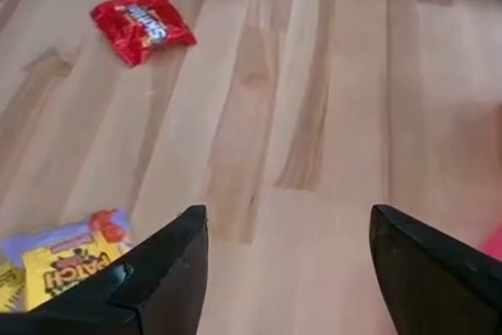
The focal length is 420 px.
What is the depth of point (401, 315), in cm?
9.3
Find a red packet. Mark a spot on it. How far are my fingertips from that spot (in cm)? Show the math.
Where the fingertips would meet: at (302, 227), depth: about 10.9 cm
Red packet: at (139, 21), depth: about 37.4 cm
Forward = object depth - fingertip depth = 37.4 - 10.9 = 26.5 cm
Right of the fingertips: about -12.1 cm
Down from the fingertips: about -14.1 cm
Total distance = sqrt(forward^2 + right^2 + down^2) = sqrt(26.5^2 + (-12.1)^2 + (-14.1)^2) = 32.4 cm
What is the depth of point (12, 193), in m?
0.29
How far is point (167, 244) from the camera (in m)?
0.08
